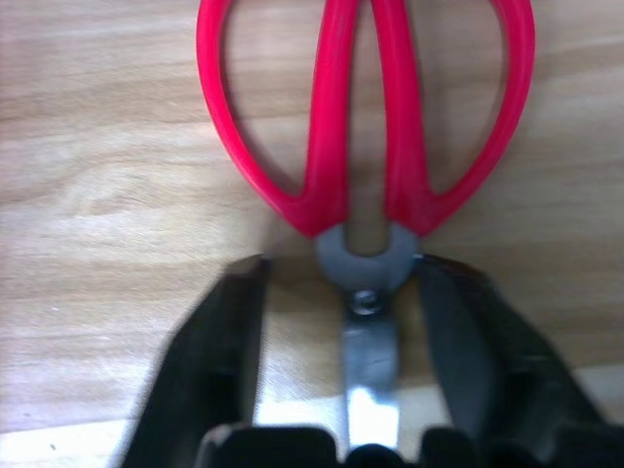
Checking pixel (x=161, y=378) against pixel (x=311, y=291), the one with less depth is pixel (x=161, y=378).
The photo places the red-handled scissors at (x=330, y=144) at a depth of one hundred one millimetres.
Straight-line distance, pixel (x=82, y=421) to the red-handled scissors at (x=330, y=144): one hundred two millimetres.
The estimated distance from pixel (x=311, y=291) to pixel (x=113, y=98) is seventy-nine millimetres.
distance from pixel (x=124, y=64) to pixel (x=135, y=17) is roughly fourteen millimetres
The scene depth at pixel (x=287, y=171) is one hundred seven millimetres.
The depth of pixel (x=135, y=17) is one hundred ten millimetres.
